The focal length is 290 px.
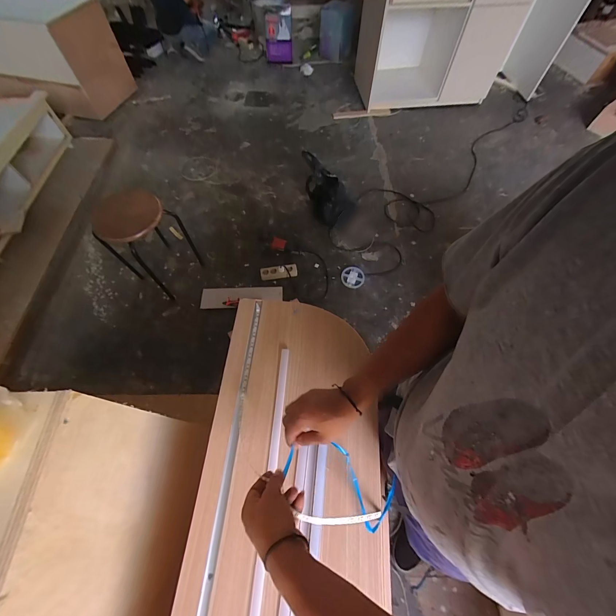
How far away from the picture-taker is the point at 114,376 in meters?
1.372

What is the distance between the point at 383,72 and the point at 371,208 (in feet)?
3.664

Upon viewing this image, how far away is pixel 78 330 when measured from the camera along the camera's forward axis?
149.3 cm

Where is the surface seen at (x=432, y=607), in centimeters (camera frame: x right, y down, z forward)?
(41.7, 100.2, 95.8)

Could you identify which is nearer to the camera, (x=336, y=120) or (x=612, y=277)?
(x=612, y=277)

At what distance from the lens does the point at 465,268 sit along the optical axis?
353mm

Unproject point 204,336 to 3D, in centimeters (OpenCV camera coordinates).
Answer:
(-49.8, 13.8, 137.9)

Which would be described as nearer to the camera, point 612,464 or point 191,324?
point 612,464

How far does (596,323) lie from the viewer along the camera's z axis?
0.566 ft

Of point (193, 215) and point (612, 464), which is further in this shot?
point (193, 215)

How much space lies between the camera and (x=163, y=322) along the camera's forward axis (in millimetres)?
1429

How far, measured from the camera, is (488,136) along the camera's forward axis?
2.043m

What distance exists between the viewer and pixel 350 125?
192.0 centimetres

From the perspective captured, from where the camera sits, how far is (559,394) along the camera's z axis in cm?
18.4

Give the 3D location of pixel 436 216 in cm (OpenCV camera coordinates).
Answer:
(76.2, -54.5, 170.1)

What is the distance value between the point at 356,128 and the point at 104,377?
82.16 inches

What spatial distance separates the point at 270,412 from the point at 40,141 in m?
2.512

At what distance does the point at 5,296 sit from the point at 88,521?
6.397 ft

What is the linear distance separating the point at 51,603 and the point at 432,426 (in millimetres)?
512

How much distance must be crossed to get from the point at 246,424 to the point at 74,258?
173.6cm

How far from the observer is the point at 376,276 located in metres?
1.537

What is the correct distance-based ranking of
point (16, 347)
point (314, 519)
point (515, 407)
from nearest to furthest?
point (515, 407), point (314, 519), point (16, 347)

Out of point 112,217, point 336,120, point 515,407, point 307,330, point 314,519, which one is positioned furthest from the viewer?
point 336,120
